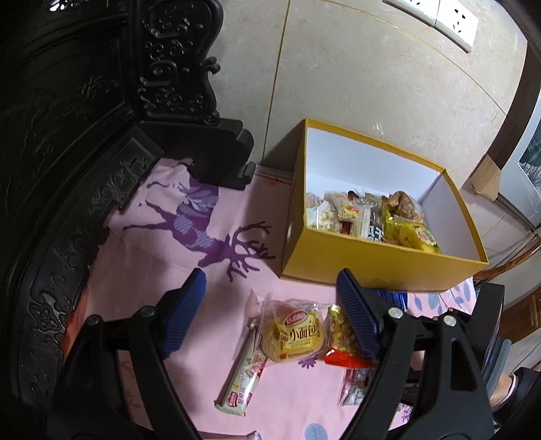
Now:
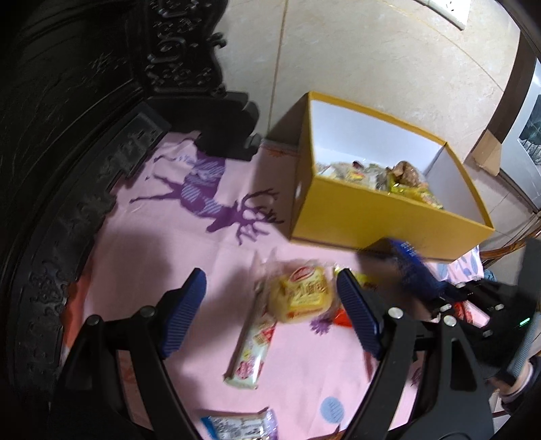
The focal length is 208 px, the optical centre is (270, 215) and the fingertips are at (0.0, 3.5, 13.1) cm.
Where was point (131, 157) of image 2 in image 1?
[124, 187]
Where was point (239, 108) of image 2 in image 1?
[233, 138]
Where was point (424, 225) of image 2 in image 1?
[417, 265]
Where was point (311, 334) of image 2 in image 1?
[298, 369]
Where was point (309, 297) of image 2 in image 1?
[301, 340]
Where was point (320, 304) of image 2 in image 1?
[311, 346]
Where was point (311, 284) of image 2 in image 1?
[304, 329]
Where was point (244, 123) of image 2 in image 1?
[238, 153]
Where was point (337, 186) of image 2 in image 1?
[328, 236]
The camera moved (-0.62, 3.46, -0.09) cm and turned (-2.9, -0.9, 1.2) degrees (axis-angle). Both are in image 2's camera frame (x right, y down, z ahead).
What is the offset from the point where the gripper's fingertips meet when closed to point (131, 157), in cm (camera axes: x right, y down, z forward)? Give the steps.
Same point in image 1: (124, 187)
Lens distortion: too large to triangulate
Estimated depth ≈ 23.7 cm
Right of the camera ≈ -19.4 cm
Down from the camera ≈ -8.0 cm
From the fingertips = (right, down, depth) − fingertips = (-19.4, -8.0, 23.7) − (0.0, 3.5, 13.1) = (-19.4, -11.5, 10.6) cm
Between the fingers? no
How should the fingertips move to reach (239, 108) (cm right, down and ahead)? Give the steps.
Same point in image 1: (233, 138)
Lens distortion: too large to triangulate
Estimated depth ≈ 27.1 cm
Right of the camera ≈ -4.4 cm
Down from the camera ≈ -15.4 cm
From the fingertips = (right, down, depth) − fingertips = (-4.4, -15.4, 27.1) − (0.0, 3.5, 13.1) = (-4.4, -18.9, 14.0) cm
Between the fingers? no
